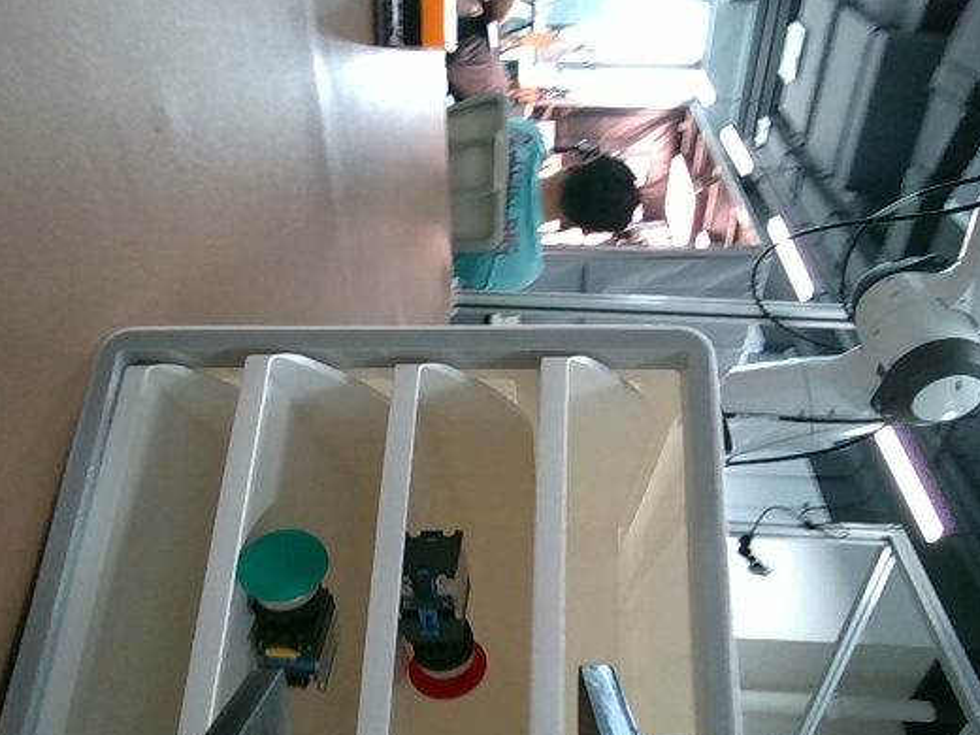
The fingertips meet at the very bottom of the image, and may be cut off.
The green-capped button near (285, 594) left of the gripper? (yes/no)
yes
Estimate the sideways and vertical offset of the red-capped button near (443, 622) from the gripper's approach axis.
0.6 cm left, then 3.7 cm down
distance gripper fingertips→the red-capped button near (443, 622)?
about 15.5 cm
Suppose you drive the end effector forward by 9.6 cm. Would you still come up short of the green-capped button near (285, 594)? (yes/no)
yes
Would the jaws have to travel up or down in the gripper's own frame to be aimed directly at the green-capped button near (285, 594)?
down
